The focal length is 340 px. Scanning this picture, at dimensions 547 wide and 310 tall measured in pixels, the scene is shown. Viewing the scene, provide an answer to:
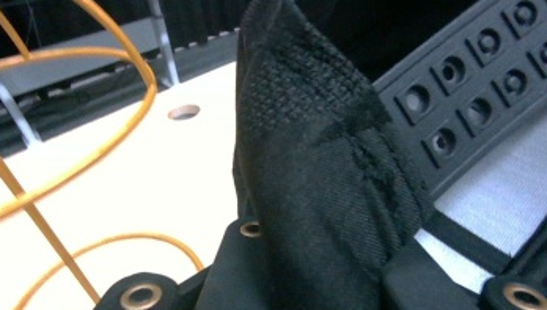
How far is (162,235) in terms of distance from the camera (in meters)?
0.314

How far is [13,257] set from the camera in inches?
12.12

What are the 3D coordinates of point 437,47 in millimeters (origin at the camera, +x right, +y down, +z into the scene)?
(42, -27, 89)

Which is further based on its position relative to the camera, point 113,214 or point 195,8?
point 195,8

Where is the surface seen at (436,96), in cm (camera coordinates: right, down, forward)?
(4.1, -1.5, 8.7)

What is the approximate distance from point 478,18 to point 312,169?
0.227 feet

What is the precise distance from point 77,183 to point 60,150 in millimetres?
89

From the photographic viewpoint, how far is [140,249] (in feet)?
1.004

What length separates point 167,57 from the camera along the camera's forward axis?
5.823 ft

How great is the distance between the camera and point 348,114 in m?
0.065

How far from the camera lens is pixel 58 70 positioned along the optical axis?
1.488m

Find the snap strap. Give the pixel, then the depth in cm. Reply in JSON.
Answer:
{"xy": [499, 77], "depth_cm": 9.1}

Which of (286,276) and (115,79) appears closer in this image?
(286,276)

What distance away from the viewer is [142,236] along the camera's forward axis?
12.50 inches

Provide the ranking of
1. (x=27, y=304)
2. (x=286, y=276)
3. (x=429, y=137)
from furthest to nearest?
1. (x=27, y=304)
2. (x=429, y=137)
3. (x=286, y=276)

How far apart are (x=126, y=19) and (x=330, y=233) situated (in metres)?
1.947

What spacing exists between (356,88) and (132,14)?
1.924m

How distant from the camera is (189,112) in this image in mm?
501
